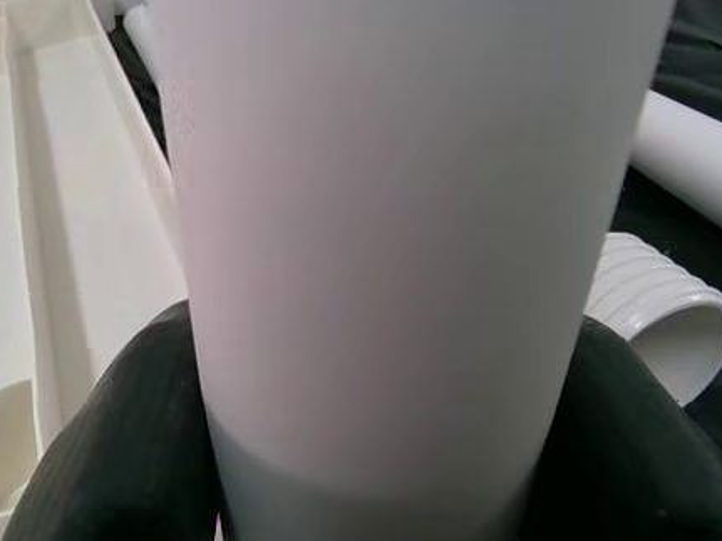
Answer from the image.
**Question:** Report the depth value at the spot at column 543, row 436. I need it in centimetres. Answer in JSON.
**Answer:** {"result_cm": 6.6}

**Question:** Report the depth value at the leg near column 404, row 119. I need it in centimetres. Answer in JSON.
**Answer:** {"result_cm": 5.2}

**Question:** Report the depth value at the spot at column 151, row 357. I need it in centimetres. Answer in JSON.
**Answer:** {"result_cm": 6.6}

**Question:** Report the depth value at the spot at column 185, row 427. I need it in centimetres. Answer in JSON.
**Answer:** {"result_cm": 6.1}

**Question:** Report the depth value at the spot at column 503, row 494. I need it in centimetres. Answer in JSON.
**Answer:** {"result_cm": 6.4}

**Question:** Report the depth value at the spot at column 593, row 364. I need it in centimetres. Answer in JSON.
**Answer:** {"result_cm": 6.8}

